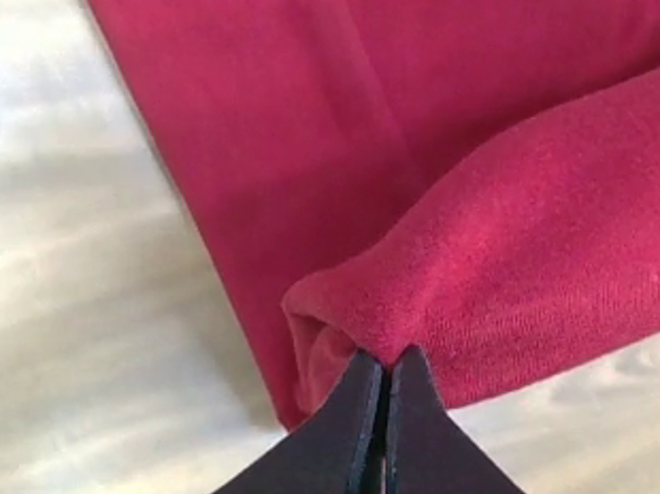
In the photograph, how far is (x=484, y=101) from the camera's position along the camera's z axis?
314mm

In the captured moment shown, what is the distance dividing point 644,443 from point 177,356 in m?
0.215

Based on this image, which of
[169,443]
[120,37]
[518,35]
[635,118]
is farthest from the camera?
[518,35]

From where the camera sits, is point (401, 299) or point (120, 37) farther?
point (120, 37)

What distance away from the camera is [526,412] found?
0.342 m

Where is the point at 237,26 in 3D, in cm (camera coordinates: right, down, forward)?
(-3.0, -7.3, 28.4)

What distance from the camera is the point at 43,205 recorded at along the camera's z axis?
27.3 cm

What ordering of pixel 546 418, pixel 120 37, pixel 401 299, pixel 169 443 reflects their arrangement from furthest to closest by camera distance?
pixel 546 418
pixel 169 443
pixel 120 37
pixel 401 299

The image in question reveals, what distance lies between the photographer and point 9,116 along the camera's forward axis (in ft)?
0.879

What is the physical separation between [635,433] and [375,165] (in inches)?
7.05

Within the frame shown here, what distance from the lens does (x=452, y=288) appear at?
0.488 feet

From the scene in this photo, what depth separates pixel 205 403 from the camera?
29.6cm

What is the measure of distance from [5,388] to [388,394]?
0.192m

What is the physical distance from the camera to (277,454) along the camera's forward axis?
95mm

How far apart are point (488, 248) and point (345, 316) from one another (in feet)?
0.098

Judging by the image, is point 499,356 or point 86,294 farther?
point 86,294

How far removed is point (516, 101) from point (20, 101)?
175mm

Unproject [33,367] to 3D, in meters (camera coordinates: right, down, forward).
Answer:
(-0.094, 0.038, 0.276)

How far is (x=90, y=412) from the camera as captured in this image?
28.4 cm

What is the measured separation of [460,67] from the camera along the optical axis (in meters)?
0.312

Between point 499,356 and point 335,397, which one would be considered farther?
point 499,356

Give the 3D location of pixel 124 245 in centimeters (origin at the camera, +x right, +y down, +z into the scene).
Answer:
(-6.6, 0.0, 28.3)

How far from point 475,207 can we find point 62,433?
0.605ft
